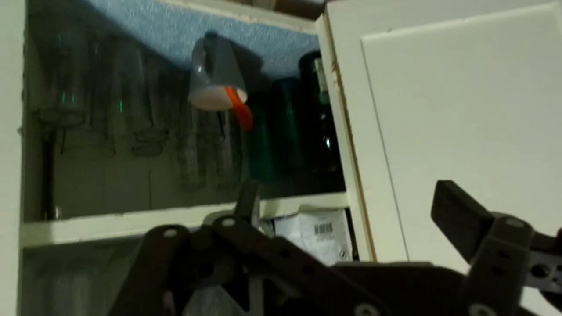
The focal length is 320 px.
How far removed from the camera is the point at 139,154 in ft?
1.958

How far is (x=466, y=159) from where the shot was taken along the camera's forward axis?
1.529ft

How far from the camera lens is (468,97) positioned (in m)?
0.489

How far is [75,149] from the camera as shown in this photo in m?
0.523

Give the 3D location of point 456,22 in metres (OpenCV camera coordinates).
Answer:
(0.280, -0.220, 0.520)

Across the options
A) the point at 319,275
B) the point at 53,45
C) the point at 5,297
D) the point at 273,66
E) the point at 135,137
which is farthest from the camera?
the point at 273,66

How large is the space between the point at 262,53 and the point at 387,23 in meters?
0.213

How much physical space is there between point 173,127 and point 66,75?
0.188m

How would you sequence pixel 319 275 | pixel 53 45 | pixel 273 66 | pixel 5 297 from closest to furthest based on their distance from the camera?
pixel 319 275
pixel 5 297
pixel 53 45
pixel 273 66

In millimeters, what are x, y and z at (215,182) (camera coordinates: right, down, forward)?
(-137, 48, 650)

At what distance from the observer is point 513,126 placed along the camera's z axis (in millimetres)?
471

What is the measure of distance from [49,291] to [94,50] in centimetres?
36.1

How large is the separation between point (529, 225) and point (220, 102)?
440mm

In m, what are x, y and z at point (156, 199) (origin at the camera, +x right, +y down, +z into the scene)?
(-0.235, 0.075, 0.602)

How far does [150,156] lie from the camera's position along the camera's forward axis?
2.003 ft

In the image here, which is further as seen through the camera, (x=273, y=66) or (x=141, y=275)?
(x=273, y=66)

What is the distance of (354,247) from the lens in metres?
0.487

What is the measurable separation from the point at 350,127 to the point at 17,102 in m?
0.403

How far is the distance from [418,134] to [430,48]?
0.148 meters

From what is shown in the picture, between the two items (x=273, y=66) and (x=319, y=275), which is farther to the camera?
(x=273, y=66)

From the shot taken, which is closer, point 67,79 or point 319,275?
point 319,275

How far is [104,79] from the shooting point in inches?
18.53

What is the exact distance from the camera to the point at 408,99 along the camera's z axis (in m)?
0.500
